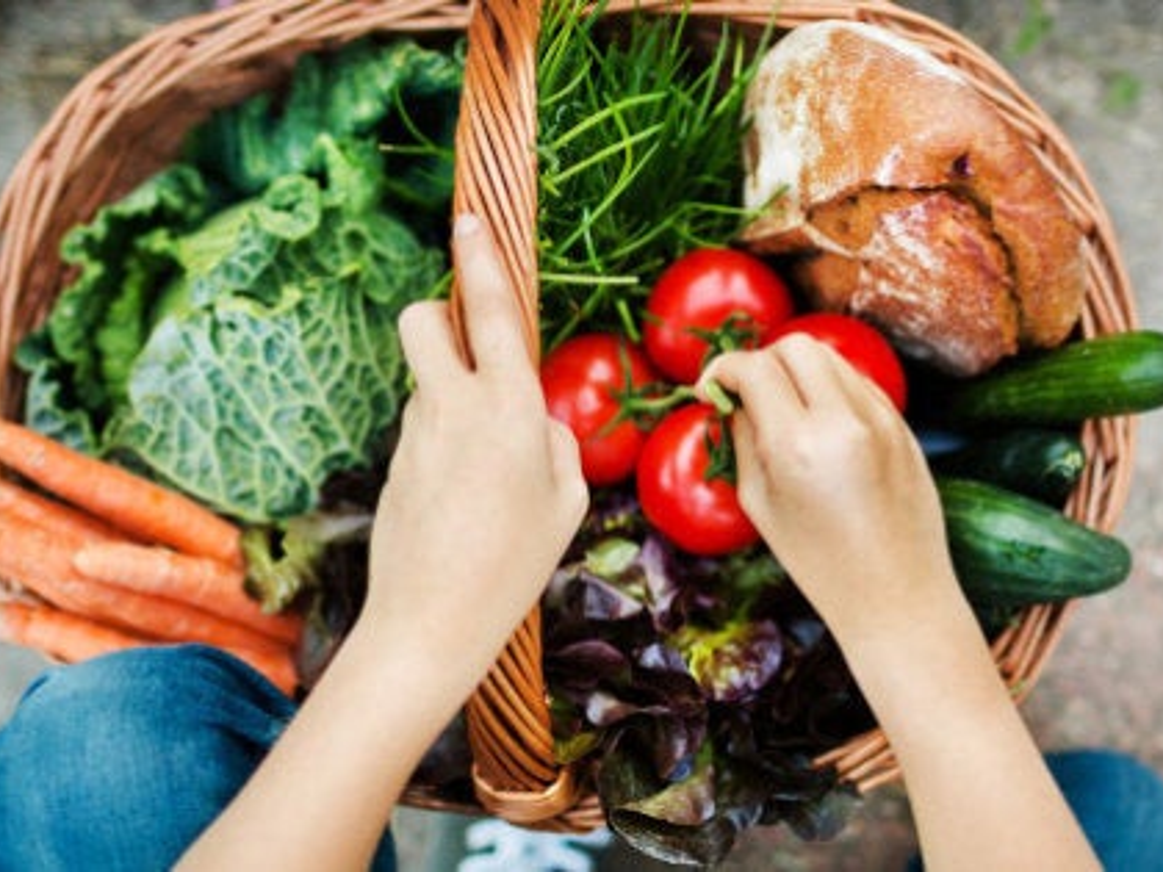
For my lab report, what is the width of the red tomato seen at (x=596, y=400) in centimeters? Roughly is fine.
6 cm
Need to know how long the crusty bread seen at (x=906, y=200) is before moving on. I need it in centimeters. Roughly is fine.
15 cm
Roughly how far is the crusty bread seen at (x=906, y=200) from the orange carrot seen at (x=70, y=471) in the actual scene in centimeters? Roughly is fine.
36 cm
